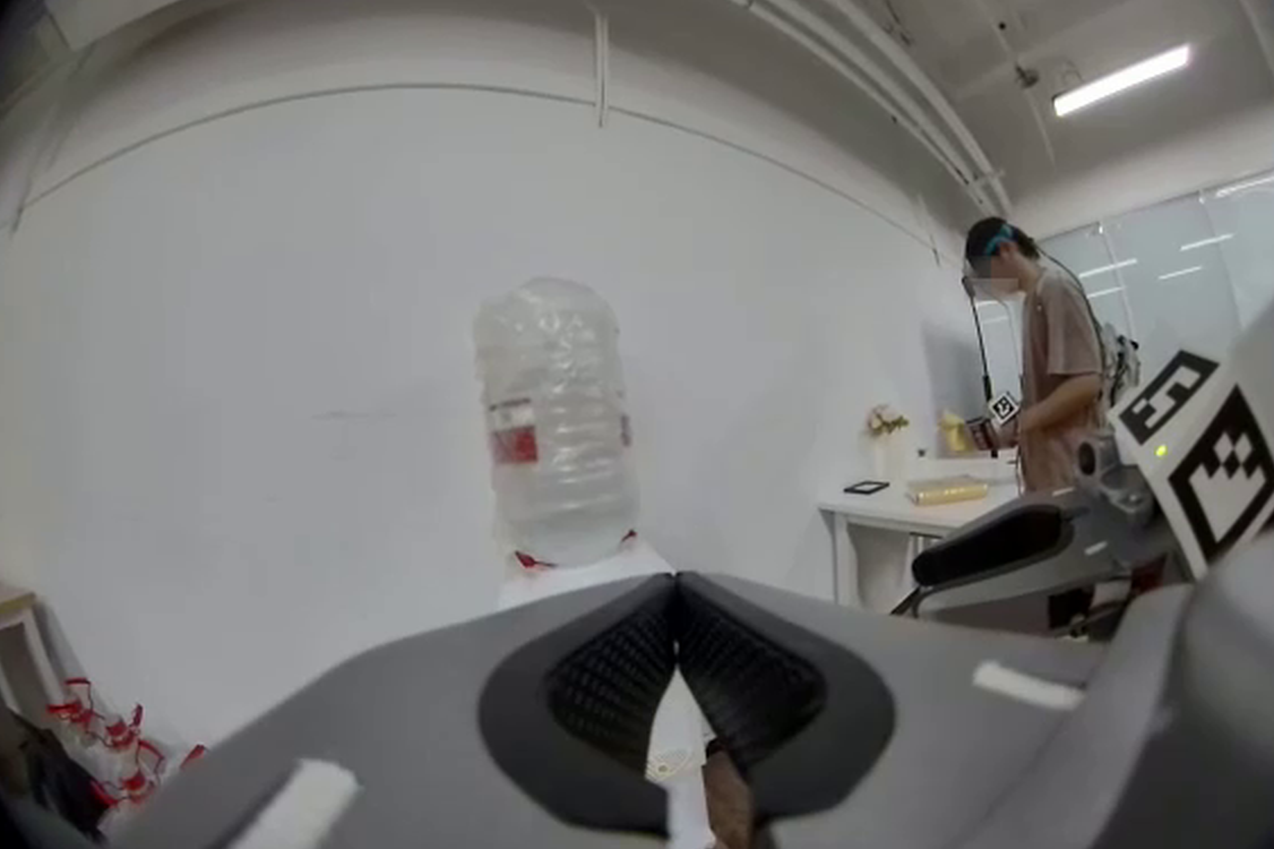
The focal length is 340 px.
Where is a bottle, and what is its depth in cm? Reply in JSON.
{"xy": [551, 419], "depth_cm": 51.4}
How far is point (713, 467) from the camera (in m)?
0.925
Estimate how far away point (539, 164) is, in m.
0.784
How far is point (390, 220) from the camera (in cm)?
61.7
